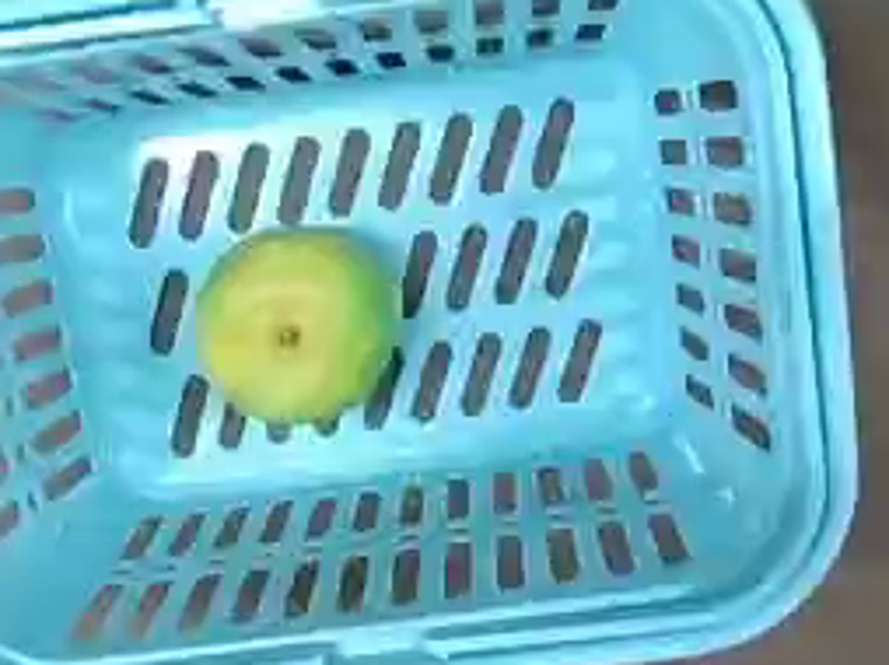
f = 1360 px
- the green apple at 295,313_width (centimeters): 8
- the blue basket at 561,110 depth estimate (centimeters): 57
